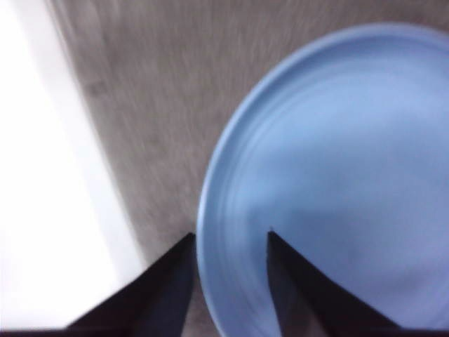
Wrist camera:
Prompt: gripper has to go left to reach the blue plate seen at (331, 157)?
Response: no

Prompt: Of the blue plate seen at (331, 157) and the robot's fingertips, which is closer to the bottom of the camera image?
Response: the robot's fingertips

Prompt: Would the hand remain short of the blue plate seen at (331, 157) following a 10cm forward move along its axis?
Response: no

